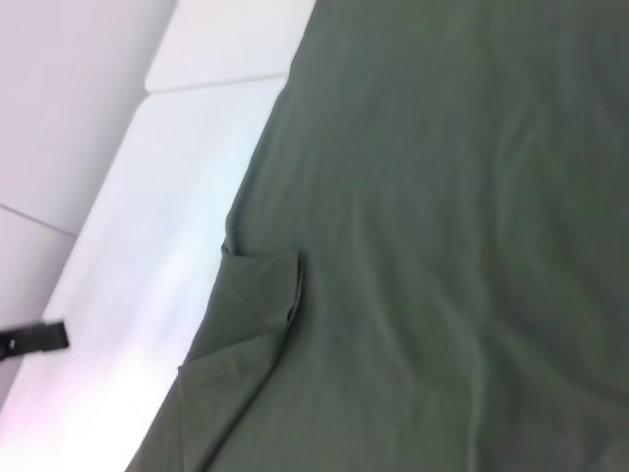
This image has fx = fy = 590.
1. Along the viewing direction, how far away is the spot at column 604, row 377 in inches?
11.5
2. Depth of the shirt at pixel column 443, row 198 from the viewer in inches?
15.6
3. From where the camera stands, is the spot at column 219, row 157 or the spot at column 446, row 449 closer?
spot at column 446, row 449
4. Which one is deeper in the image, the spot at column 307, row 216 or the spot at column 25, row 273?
spot at column 25, row 273
